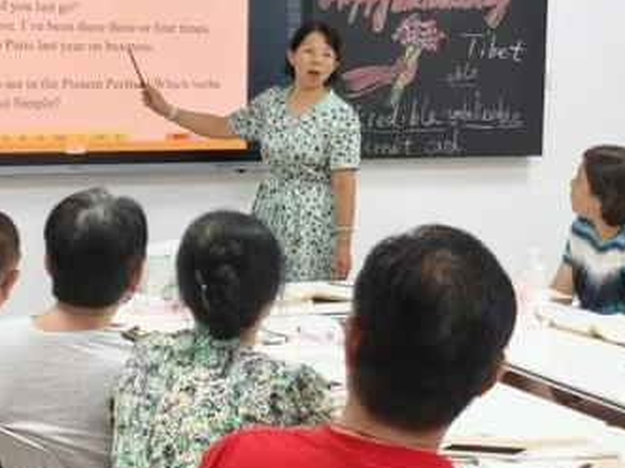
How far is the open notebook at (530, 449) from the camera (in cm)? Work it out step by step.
Edge pixels: (442, 448), (614, 449)
True span ≈ 32.0 cm
Apparent span = √((614 − 442)² + (449 − 448)²) = 172 px
Focal length ≈ 1450 px
Distance = focal length × true span / apparent span = 1450 × 32.0 / 172 = 269.8 cm
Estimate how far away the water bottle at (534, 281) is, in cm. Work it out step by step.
Edge pixels: (540, 250), (522, 320)
True span ≈ 20.5 cm
Apparent span = √((540 − 522)² + (320 − 250)²) = 72 px
Distance = focal length × true span / apparent span = 1450 × 20.5 / 72 = 412.8 cm
